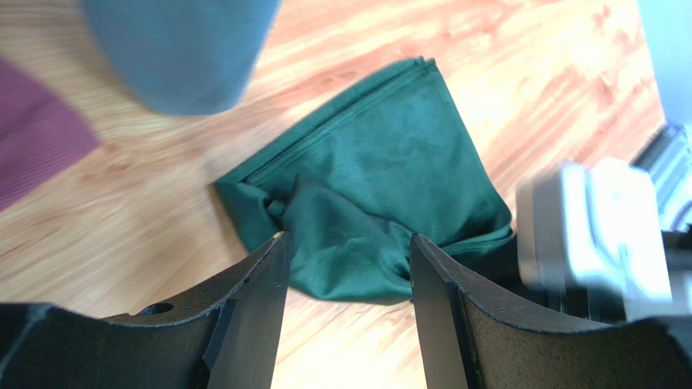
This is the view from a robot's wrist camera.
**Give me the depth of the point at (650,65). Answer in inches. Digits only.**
21.1

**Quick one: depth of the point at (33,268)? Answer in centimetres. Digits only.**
17.3

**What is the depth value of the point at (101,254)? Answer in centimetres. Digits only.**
18.7

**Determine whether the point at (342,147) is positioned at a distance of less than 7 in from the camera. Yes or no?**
No.

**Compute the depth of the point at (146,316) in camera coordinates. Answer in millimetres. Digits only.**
66

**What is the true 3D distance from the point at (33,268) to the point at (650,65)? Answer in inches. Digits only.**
29.6

